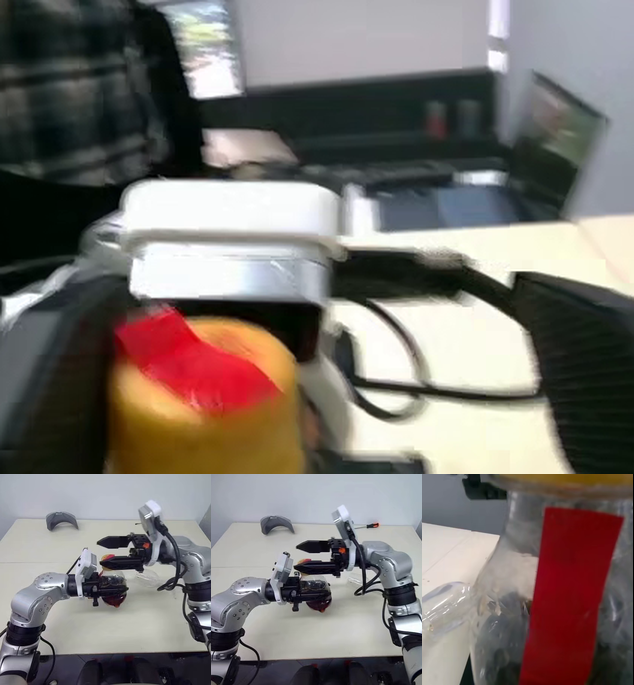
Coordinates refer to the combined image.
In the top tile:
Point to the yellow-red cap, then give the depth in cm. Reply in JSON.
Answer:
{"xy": [204, 421], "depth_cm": 7.6}

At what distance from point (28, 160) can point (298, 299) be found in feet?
2.701

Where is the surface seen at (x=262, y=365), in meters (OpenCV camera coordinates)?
(-0.008, 0.019, 0.087)

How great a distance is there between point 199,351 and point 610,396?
0.055 m

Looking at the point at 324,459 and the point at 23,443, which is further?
the point at 324,459

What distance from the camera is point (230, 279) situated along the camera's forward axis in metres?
0.112

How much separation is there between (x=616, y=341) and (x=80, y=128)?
2.877ft

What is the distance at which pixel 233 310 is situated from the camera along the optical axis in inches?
4.40

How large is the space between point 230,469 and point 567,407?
4.9 cm

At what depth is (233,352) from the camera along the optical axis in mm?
89

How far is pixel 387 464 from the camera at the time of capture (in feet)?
0.508

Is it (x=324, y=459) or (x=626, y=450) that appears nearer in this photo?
(x=626, y=450)

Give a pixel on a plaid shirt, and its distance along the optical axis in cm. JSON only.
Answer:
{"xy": [31, 28], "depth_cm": 78.4}

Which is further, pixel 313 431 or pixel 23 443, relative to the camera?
pixel 313 431

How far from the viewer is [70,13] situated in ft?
2.663

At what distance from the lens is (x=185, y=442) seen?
3.00 inches

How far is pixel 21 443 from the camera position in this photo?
61mm

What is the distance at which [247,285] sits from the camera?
111 mm

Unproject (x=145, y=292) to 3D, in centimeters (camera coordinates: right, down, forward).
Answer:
(-3.2, 1.1, 11.1)
